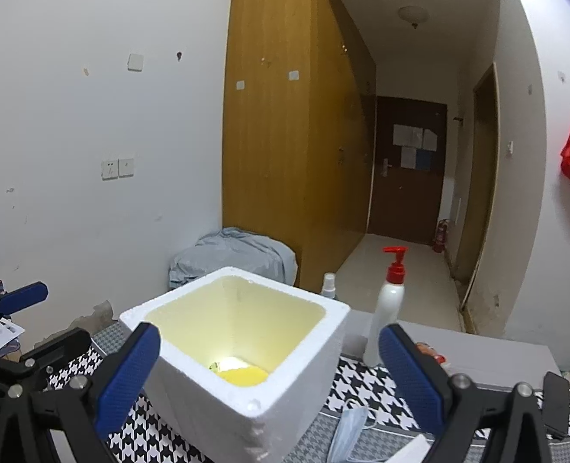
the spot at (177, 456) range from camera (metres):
0.206
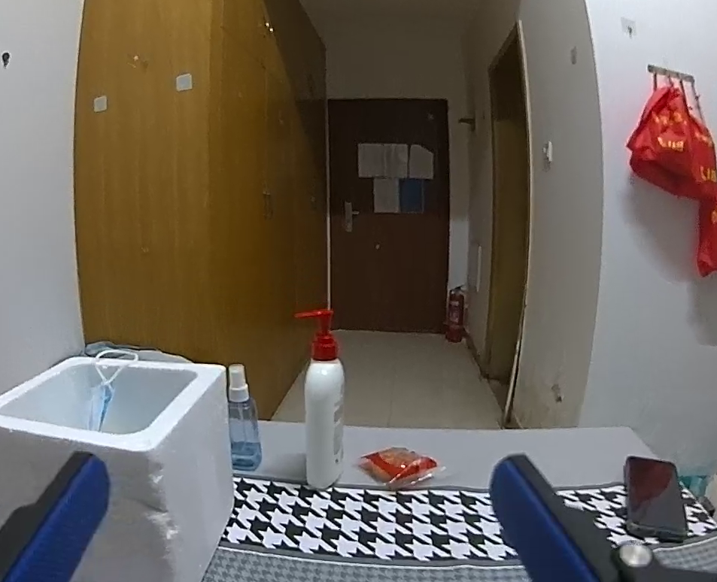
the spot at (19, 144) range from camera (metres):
1.186
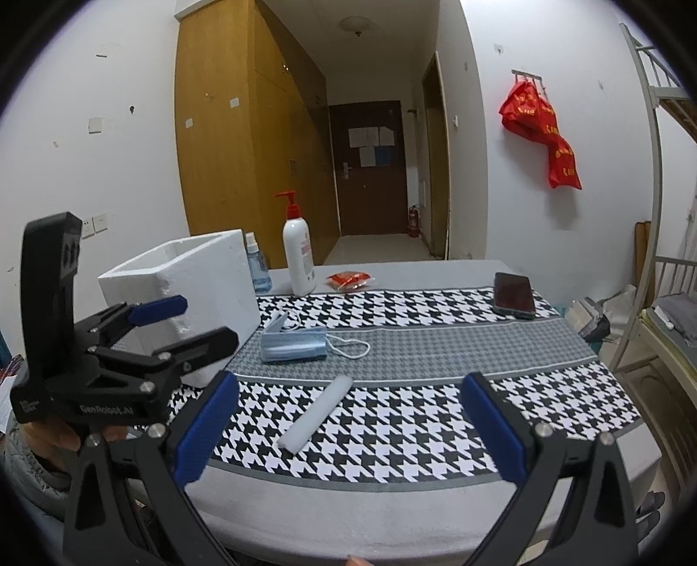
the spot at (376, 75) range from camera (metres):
2.887
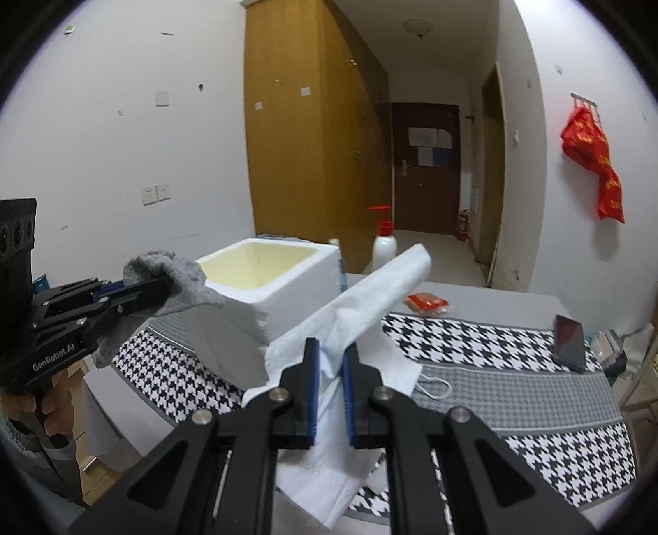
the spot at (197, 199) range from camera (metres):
1.262
